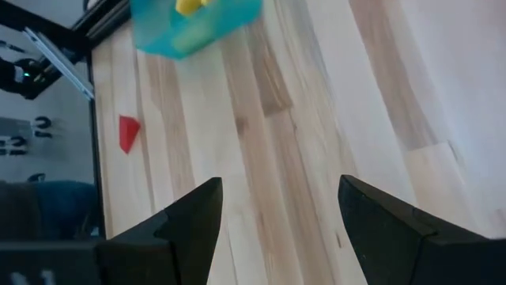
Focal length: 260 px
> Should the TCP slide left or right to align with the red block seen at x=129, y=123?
left
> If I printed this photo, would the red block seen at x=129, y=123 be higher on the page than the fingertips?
yes
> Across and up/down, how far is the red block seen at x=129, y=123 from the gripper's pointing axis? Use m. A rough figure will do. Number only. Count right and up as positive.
-0.22, -0.06
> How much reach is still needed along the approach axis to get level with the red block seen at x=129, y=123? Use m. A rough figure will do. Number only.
0.32
